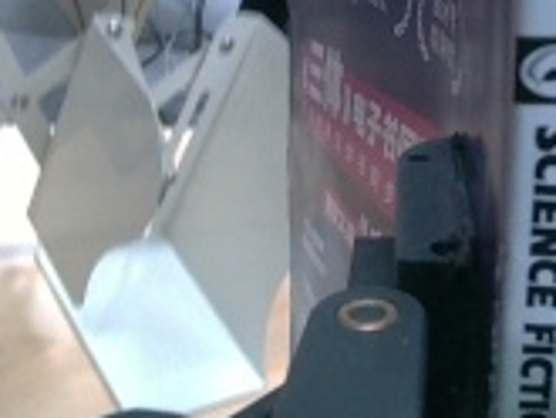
Distance of the spot at pixel <11, 332> from the lens? Use mm. Answer in a sentence. The camera is 411 mm from the spot at pixel <11, 332>.
Distance of the spot at pixel <149, 75> from the lens? Use mm. Answer in a sentence. The camera is 1979 mm from the spot at pixel <149, 75>.
Distance of the spot at pixel <116, 92> from the lens? Use mm. Answer in a sentence. The camera is 368 mm from the spot at pixel <116, 92>.
Distance of the spot at pixel <267, 224> from the lens? Use mm. Answer in a sentence. The camera is 436 mm from the spot at pixel <267, 224>.
Distance of the spot at pixel <21, 261> from the lens? Use mm. Answer in a sentence. The camera is 452 mm from the spot at pixel <21, 261>.
Distance of the spot at pixel <89, 106> from the lens? Use mm. Answer in a sentence. The camera is 388 mm from the spot at pixel <89, 106>.
